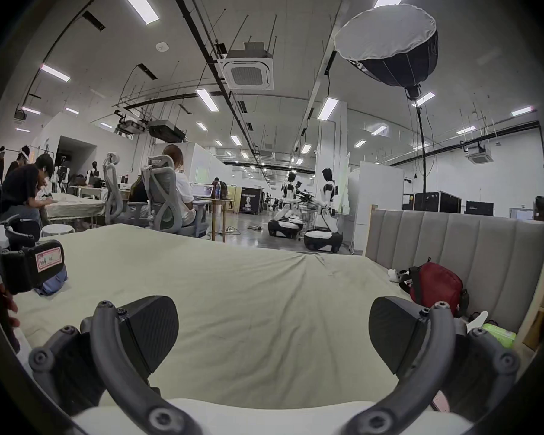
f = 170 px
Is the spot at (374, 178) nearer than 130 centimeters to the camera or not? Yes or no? no
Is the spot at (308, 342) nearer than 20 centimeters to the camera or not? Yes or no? no
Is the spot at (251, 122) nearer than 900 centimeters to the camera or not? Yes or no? yes
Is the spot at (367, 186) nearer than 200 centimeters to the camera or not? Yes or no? no
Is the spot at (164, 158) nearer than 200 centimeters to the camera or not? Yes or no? yes
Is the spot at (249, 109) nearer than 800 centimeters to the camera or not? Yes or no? yes
